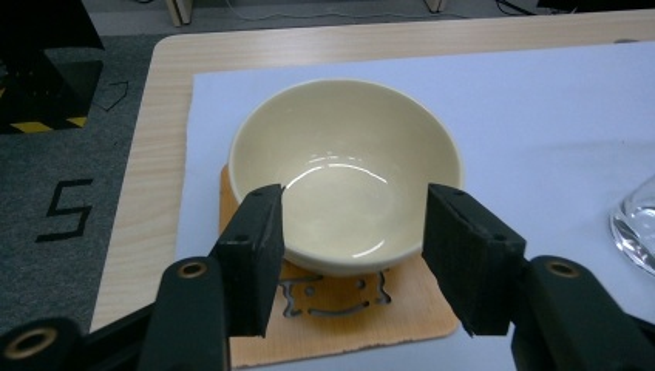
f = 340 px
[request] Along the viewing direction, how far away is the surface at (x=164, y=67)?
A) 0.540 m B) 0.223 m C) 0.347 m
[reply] C
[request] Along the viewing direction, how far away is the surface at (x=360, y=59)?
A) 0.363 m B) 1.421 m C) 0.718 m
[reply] A
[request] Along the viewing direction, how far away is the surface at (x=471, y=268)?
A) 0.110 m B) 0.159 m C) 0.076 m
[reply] C
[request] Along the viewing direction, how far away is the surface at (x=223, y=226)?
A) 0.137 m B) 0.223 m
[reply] B
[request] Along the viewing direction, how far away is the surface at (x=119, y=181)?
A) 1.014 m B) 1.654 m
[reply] A
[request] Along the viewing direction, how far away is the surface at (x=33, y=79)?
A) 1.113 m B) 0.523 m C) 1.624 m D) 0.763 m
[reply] A
